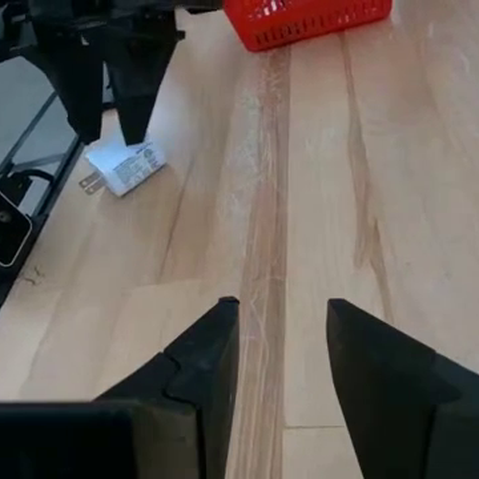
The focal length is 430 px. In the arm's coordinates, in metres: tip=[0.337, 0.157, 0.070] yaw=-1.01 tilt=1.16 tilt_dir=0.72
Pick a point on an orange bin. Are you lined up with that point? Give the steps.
Orange bin: at (272, 21)
Where the gripper would land if lowered straight down: (339, 431)
Offset right in the image ≈ 0.001 m
Offset up in the image ≈ 0.325 m
Image right, in the arm's axes = (cos(yaw), sin(yaw)) = (cos(-1.01), sin(-1.01)) = (0.532, -0.847)
Image up, in the arm's axes = (-sin(yaw), cos(yaw)) = (0.847, 0.532)
Move = offset right × image right + offset up × image up = 0.001 × (0.532, -0.847) + 0.325 × (0.847, 0.532) = (0.276, 0.172) m
New position = tip + move = (0.337, 0.157) + (0.276, 0.172) = (0.613, 0.329) m
Distance to move = √(0.276² + 0.172²) = 0.325 m
Lined up (within 0.02 m)? 0.325 ≥ 0.02, so no
